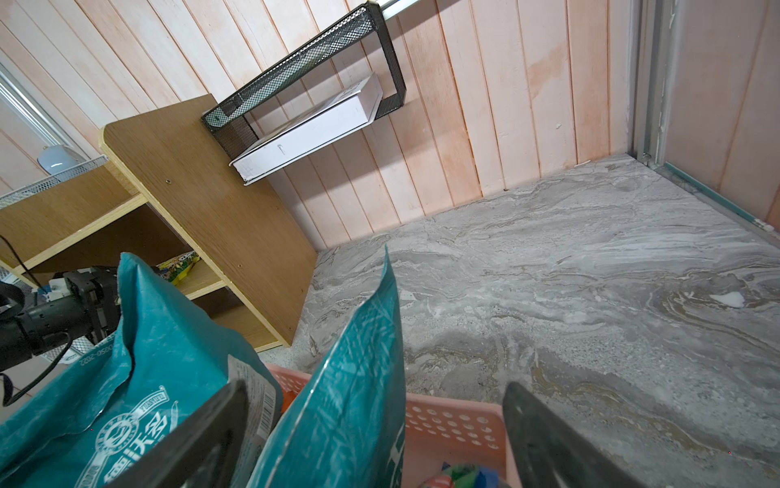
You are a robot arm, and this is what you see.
I need the distance from the fingertips to the teal fertilizer bag near (139, 383). Report lengths in cm.
21.2 cm from the fingertips.
fingers to the pink basket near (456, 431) how far
Report lengths in cm.
Approximately 21.7 cm.
